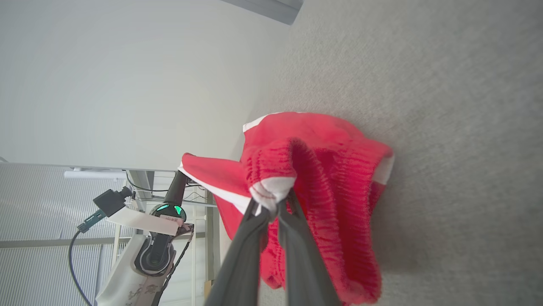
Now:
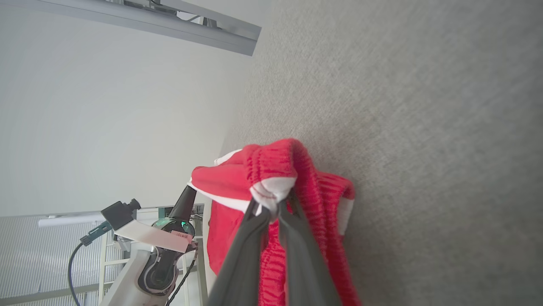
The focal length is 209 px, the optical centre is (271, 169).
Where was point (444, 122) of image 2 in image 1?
[490, 82]
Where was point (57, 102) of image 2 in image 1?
[90, 57]
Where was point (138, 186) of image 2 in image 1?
[159, 150]
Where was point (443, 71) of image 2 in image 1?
[495, 36]
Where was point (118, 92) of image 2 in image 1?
[149, 52]
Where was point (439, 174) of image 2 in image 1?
[477, 129]
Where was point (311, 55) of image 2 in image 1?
[359, 20]
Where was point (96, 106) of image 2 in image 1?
[127, 64]
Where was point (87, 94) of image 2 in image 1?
[119, 52]
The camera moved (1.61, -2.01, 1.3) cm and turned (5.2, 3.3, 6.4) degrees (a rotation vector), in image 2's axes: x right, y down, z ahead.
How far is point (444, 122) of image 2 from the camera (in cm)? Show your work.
Same point in image 1: (490, 82)
Lens distortion: too large to triangulate
Estimated depth ≈ 7.6 cm
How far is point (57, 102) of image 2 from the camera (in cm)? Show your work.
Same point in image 1: (90, 57)
Lens distortion: too large to triangulate
Estimated depth ≈ 54.8 cm
